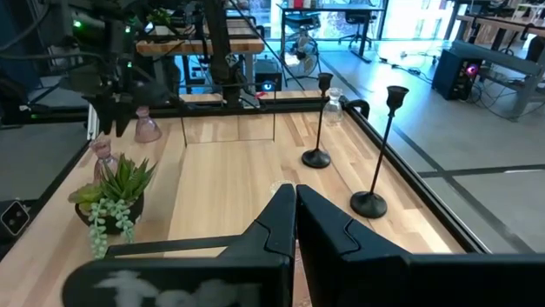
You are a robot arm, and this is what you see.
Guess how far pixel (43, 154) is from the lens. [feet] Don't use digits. Seven feet
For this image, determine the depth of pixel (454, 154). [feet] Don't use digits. Eight feet
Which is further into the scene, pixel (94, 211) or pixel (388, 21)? Pixel (388, 21)
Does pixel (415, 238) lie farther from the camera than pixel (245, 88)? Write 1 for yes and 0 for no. 0
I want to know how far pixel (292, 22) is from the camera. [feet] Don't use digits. Twelve feet
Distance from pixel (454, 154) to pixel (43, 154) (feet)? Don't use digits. Eleven feet
